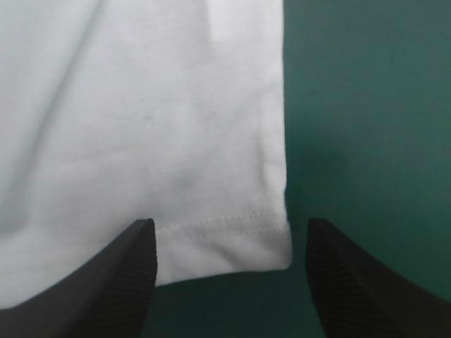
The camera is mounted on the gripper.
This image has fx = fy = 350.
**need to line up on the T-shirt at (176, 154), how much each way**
Slide 2.0 cm left and 2.6 cm up.

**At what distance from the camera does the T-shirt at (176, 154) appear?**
I'd estimate 13.1 cm.

